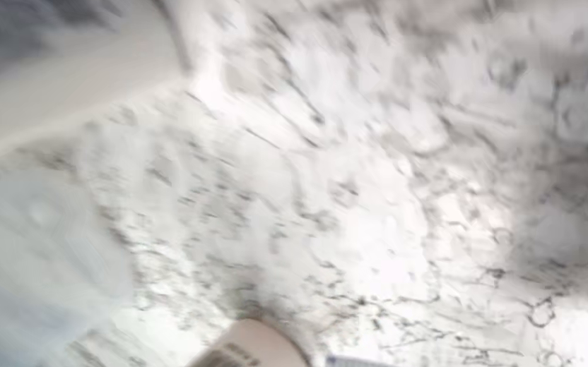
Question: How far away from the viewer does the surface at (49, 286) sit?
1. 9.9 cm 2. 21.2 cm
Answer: 2. 21.2 cm

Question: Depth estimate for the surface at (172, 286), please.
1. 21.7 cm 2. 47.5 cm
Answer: 1. 21.7 cm

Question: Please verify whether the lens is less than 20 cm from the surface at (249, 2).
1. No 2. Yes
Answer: 2. Yes

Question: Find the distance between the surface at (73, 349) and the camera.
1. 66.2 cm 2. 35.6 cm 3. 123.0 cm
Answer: 2. 35.6 cm

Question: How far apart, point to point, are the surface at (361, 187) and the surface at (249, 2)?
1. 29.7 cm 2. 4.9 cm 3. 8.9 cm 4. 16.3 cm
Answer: 2. 4.9 cm

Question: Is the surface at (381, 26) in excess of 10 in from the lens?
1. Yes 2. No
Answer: 2. No

